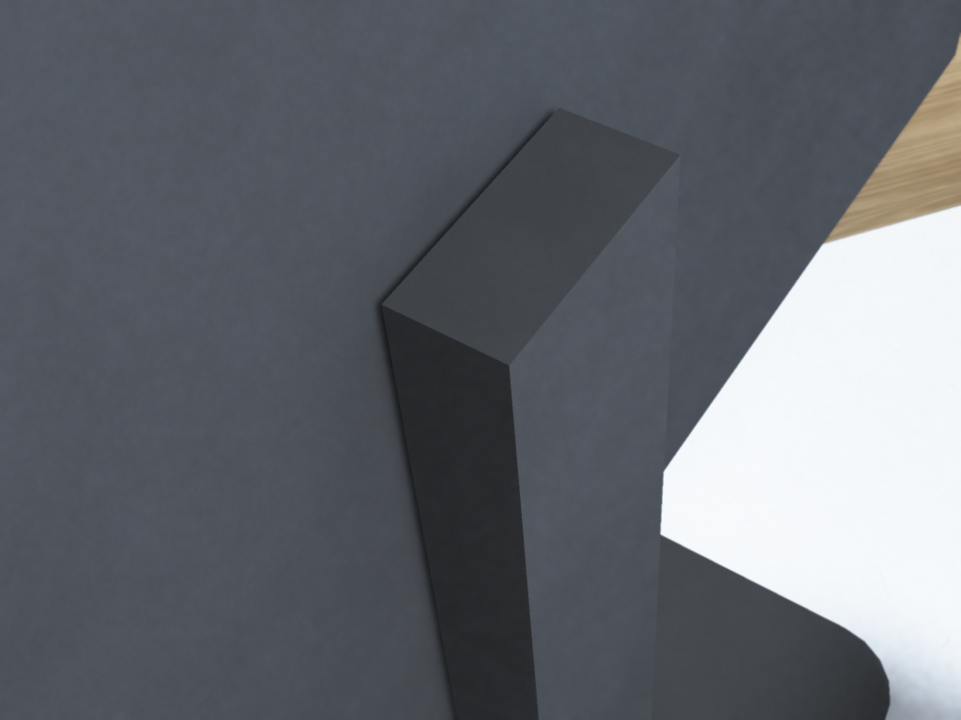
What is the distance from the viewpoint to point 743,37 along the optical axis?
1.123 ft

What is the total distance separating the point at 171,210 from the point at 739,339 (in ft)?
0.94

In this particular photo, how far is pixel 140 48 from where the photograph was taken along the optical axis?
0.17m

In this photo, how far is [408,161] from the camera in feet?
0.77

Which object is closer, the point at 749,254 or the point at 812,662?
the point at 749,254

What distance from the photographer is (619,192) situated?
0.836ft

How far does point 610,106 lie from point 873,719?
0.27 metres

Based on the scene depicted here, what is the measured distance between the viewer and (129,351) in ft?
0.63

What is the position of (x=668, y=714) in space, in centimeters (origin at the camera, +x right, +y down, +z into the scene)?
(6.1, 11.6, 48.2)

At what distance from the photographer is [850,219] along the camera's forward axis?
159.0 cm

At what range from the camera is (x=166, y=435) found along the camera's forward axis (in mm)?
207

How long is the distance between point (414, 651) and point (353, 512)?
66mm

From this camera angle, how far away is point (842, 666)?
0.49m

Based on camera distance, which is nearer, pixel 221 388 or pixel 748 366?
pixel 221 388

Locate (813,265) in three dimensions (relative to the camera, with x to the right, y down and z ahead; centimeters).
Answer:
(13.8, -3.9, 61.4)

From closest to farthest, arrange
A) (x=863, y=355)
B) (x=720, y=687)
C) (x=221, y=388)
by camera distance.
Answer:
(x=221, y=388)
(x=720, y=687)
(x=863, y=355)

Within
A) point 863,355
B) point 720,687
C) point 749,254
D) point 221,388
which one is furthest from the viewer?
point 863,355

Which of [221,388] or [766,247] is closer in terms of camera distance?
[221,388]

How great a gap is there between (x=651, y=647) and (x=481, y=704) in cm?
6.9

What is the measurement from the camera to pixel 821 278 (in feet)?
2.00

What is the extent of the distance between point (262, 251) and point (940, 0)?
1.154ft

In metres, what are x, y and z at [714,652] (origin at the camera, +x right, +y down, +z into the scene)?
(0.078, 0.098, 0.495)

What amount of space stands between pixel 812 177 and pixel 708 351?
0.07m
